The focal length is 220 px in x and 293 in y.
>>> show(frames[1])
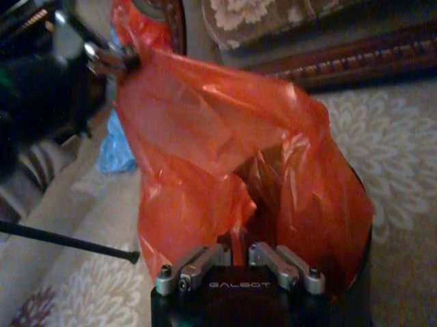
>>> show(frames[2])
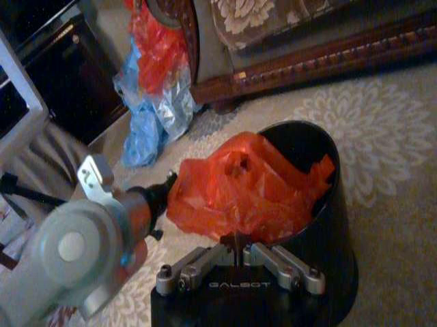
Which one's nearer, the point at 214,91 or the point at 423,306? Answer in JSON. {"estimate": "point at 423,306"}
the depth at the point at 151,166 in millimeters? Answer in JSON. {"estimate_mm": 1209}
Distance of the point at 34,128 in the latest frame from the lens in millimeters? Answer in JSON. {"estimate_mm": 1381}
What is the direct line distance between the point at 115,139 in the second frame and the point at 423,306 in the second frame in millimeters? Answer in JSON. {"estimate_mm": 1847}
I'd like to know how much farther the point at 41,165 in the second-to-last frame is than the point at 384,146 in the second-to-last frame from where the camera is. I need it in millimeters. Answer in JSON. {"estimate_mm": 798}
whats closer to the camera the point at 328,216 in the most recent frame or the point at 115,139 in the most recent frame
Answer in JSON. {"estimate": "point at 328,216 in the most recent frame"}
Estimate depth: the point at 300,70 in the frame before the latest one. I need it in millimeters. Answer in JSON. {"estimate_mm": 715}
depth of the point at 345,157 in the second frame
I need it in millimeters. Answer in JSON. {"estimate_mm": 662}
